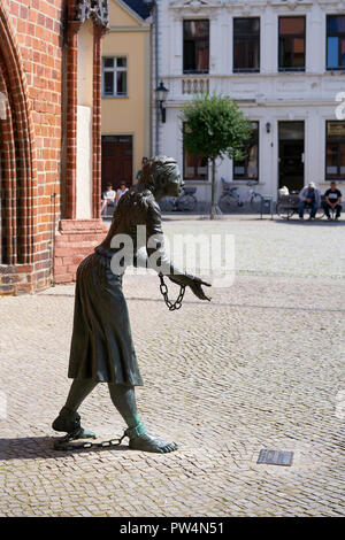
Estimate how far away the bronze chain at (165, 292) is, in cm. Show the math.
Edges: (159, 273), (179, 309)
Actual size ≈ 23.1 cm
Size in pixels = √((179 − 159)² + (309 − 273)²) = 41 px
Focal length ≈ 910 px
Distance from the camera = focal length × actual size ÷ size in pixels = 910 × 23.1 ÷ 41 = 512.7 cm
